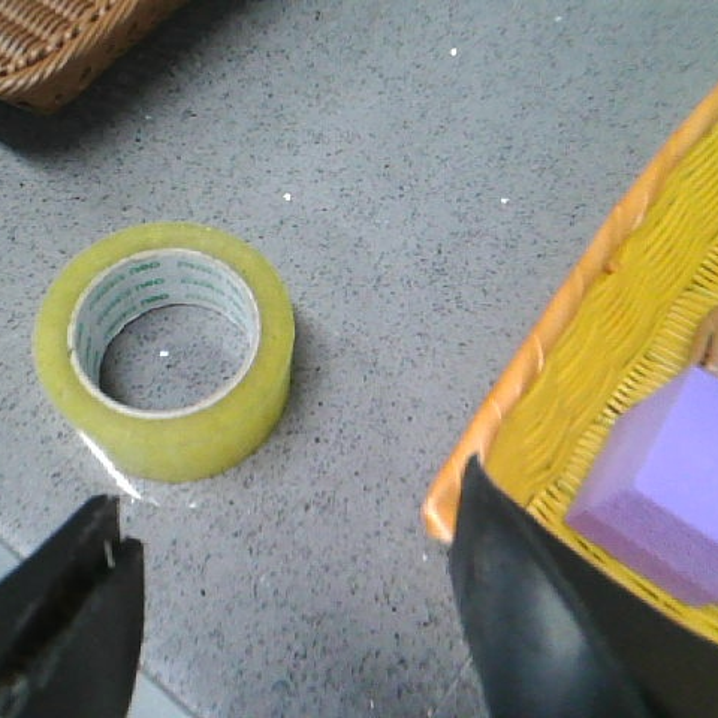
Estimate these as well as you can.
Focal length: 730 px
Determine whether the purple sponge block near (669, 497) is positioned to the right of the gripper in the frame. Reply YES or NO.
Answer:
YES.
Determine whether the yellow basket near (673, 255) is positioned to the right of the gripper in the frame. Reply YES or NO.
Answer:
YES.
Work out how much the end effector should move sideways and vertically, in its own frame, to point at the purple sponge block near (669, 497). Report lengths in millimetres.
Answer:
It's 131 millimetres right and 69 millimetres down in the gripper's frame.
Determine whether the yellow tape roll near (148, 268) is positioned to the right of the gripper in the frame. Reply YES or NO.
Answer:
NO.
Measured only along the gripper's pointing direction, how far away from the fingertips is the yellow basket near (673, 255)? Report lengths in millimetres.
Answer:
Looks like 249 millimetres.
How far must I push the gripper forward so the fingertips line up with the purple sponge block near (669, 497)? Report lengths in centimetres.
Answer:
12.4 centimetres ahead.
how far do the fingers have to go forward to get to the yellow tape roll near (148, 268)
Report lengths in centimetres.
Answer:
I'd say 23.3 centimetres.
